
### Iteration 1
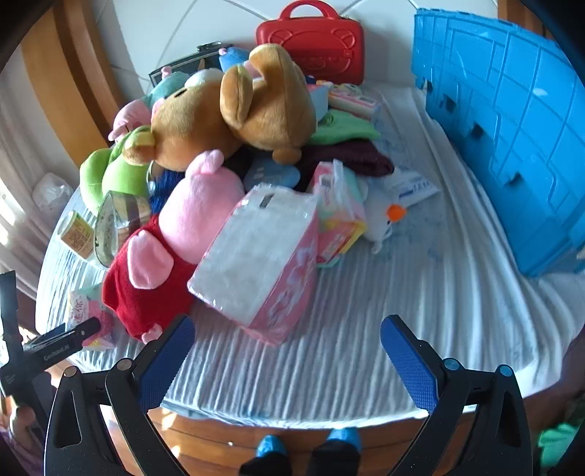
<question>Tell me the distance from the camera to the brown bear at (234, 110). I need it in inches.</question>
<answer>approximately 5.8 inches</answer>
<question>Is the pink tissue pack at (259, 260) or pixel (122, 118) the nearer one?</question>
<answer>the pink tissue pack at (259, 260)</answer>
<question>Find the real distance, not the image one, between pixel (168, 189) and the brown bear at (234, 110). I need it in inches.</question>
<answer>approximately 5.0 inches</answer>
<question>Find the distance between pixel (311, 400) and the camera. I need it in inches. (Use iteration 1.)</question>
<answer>approximately 6.6 inches</answer>
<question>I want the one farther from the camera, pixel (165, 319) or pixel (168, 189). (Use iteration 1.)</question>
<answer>pixel (168, 189)</answer>

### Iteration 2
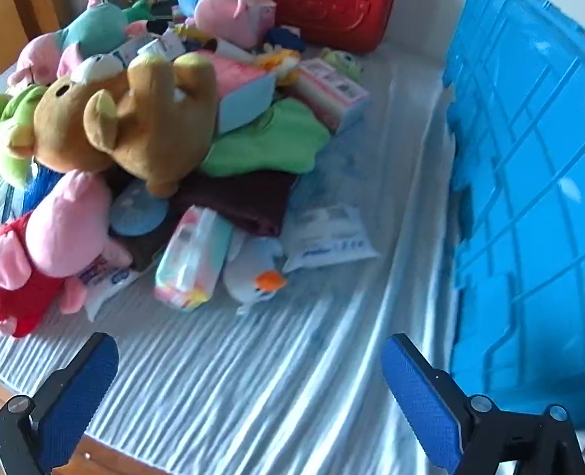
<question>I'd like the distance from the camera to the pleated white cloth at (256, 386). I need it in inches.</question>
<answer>approximately 10.5 inches</answer>

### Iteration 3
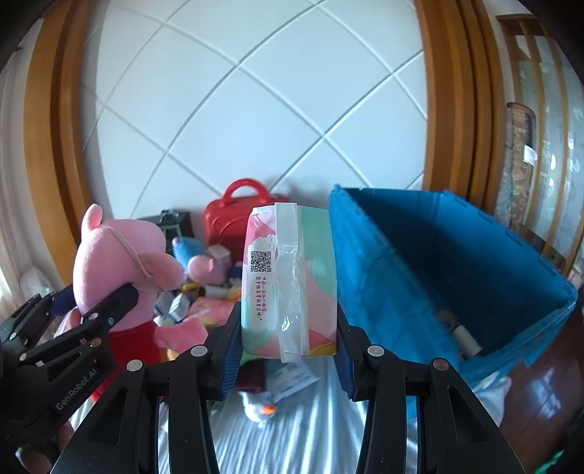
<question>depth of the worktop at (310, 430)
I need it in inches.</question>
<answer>approximately 12.2 inches</answer>

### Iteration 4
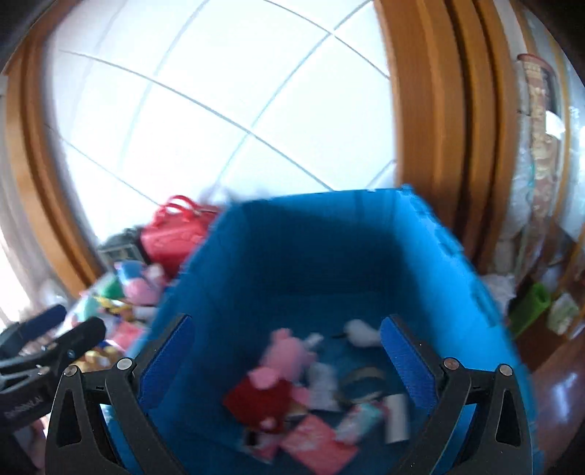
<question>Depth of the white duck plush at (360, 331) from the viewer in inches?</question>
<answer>approximately 17.2 inches</answer>

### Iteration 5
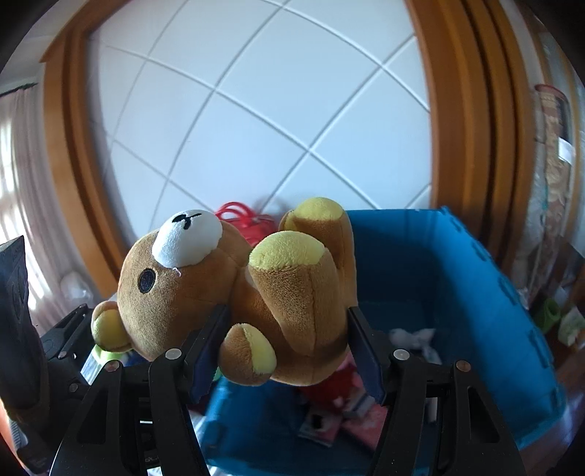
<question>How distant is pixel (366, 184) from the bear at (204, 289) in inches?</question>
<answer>approximately 29.5 inches</answer>
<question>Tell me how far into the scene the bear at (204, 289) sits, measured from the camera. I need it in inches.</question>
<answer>approximately 4.3 inches</answer>
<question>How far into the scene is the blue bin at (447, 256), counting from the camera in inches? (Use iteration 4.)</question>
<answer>approximately 9.9 inches</answer>
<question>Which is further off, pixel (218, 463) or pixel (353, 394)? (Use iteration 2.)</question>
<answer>pixel (353, 394)</answer>
